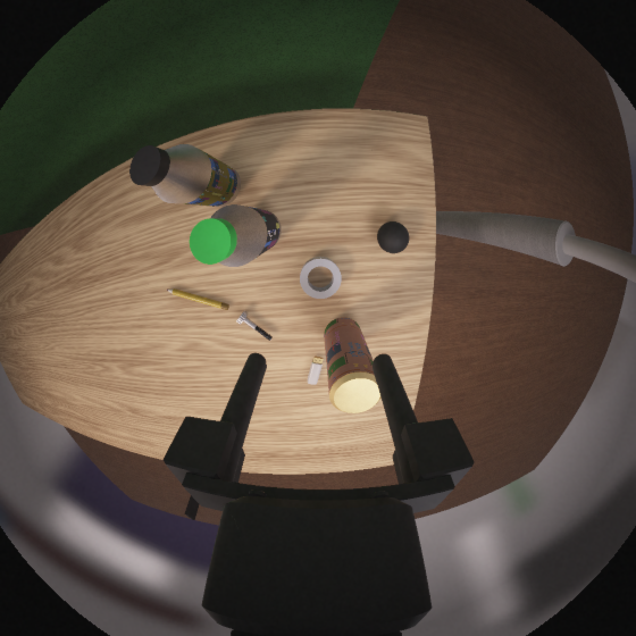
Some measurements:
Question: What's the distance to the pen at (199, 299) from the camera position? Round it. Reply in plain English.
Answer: The camera is 30 centimetres from the pen at (199, 299).

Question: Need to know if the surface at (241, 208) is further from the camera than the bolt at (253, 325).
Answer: Nope

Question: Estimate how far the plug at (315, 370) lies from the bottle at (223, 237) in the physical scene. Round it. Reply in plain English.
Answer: It comes to 26 centimetres.

